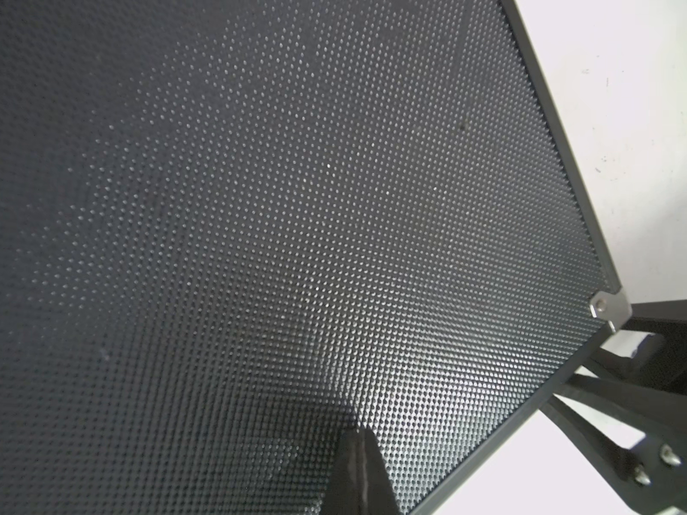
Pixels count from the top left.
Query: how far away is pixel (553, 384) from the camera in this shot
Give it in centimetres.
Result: That's 12.7 centimetres.
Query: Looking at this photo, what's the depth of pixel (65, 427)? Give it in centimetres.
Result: Estimated at 7.0 centimetres.
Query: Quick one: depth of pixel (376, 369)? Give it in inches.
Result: It's 3.9 inches away.
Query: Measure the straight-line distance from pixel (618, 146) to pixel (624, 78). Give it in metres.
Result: Roughly 0.047 metres in a straight line.
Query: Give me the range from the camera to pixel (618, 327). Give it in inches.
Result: Close to 5.5 inches.
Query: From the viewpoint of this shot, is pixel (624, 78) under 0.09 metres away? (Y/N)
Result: N
